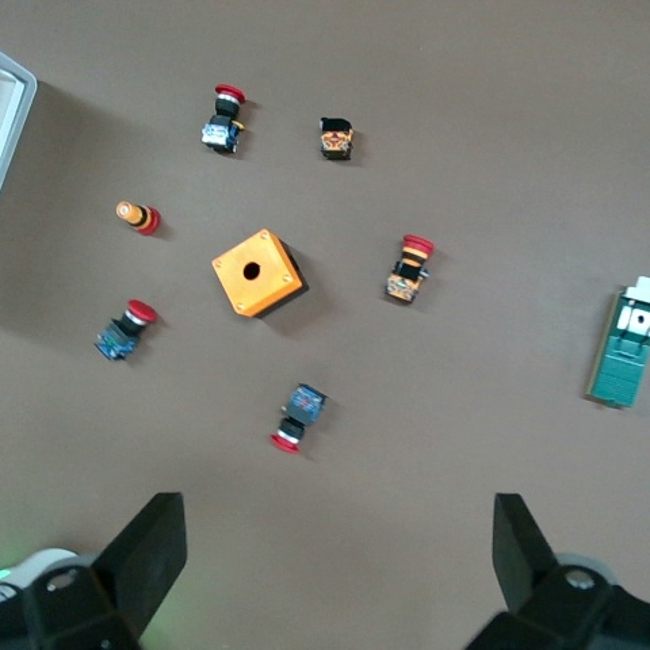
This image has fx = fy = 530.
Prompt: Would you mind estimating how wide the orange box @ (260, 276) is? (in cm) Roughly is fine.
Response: 9 cm.

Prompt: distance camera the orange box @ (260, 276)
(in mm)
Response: 603 mm.

